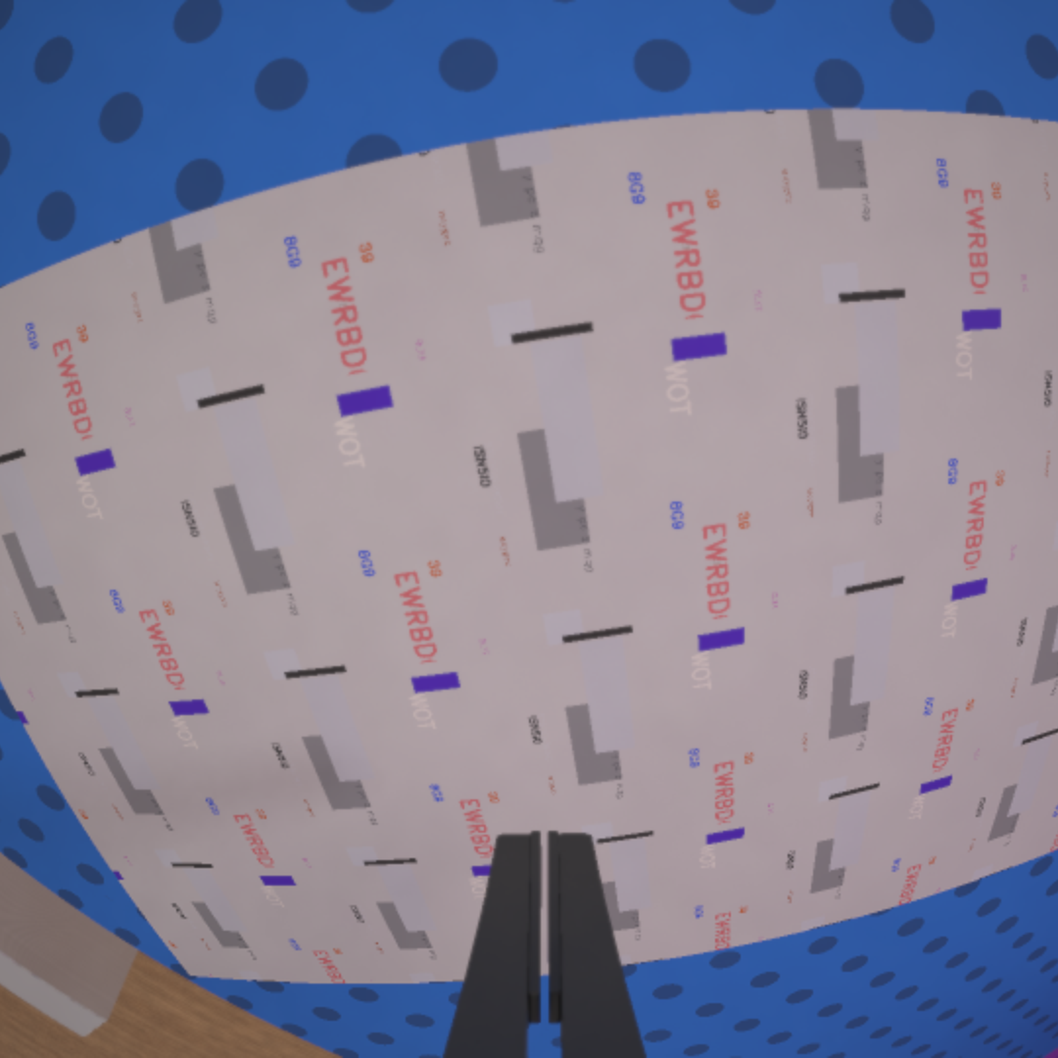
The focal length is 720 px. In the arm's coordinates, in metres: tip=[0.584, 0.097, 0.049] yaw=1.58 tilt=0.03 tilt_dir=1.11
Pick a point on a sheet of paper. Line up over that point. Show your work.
Sheet of paper: pixel (575, 524)
Going straight down, the gripper lands at: (540, 723)
Offset right in the picture ≈ 0.006 m
Offset up in the picture ≈ 0.045 m
Picture right, in the arm's axes = (cos(yaw), sin(yaw)) = (cos(1.58), sin(1.58)) = (-0.009, 1.000)
Picture up, in the arm's axes = (-sin(yaw), cos(yaw)) = (-1.000, -0.009)
Move = offset right × picture right + offset up × picture up = 0.006 × (-0.009, 1.000) + 0.045 × (-1.000, -0.009) = (-0.045, 0.006) m
New position = tip + move = (0.584, 0.097) + (-0.045, 0.006) = (0.539, 0.103) m
Length of the move = √((-0.045)² + 0.006²) = 0.045 m
Lined up before moving (within 0.02 m)? 0.045 ≥ 0.02, so no
